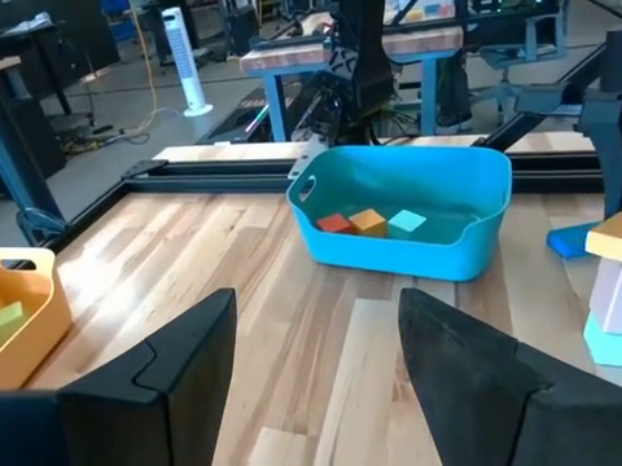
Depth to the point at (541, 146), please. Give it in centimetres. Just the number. 60.4
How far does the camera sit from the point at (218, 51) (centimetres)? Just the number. 517.3
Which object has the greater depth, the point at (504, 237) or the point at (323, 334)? point at (504, 237)
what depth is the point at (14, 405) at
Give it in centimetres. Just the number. 3.3
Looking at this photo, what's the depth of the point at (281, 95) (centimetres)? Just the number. 166.0
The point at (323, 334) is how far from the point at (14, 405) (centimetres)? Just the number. 34.8
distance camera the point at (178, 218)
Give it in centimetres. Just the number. 58.8
